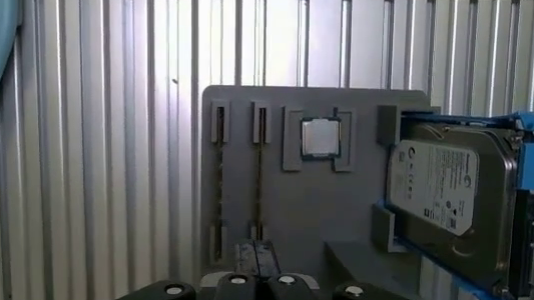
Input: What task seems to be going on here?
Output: Handling computer parts on a board
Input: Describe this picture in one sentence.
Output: A grey board holding computer parts, including a square processor chip, thin memory sticks and a hard drive, sits on a ridged metallic surface, with a dark gripper at the bottom edge.
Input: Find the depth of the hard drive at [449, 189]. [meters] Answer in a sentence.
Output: In camera coordinates, the hard drive at [449, 189] has a depth of 0.274 meters.
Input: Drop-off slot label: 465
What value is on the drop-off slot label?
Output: 465
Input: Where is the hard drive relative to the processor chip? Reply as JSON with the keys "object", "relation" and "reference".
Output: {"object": "hard drive", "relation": "to the right of", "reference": "processor chip"}
